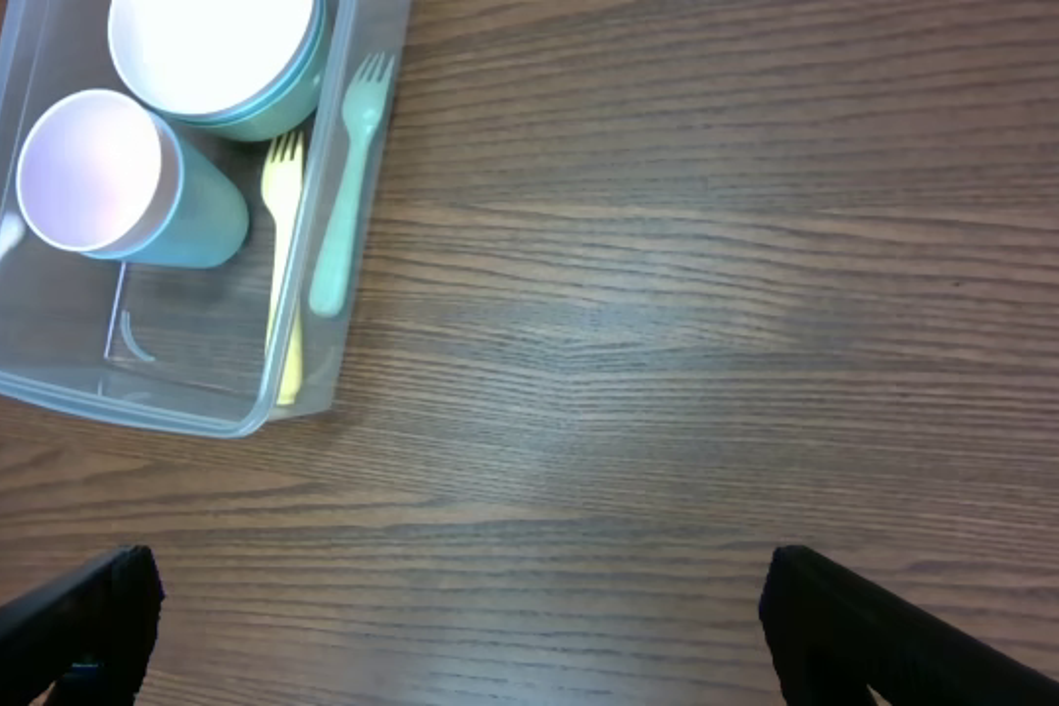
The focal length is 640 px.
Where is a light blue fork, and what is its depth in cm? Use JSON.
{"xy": [371, 81], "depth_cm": 32.0}
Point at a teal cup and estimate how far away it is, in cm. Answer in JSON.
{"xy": [128, 199], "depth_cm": 28.8}
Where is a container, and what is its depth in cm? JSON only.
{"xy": [132, 350], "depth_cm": 39.7}
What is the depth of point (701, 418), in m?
0.320
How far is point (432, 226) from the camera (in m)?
0.363
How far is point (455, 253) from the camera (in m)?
0.358
